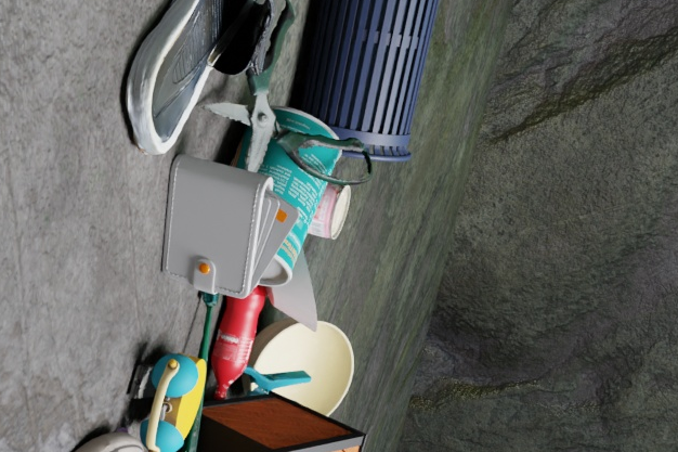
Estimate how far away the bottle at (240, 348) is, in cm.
111.6
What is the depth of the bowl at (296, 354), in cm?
126.3
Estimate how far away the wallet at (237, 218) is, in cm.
87.6
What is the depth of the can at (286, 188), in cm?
97.4
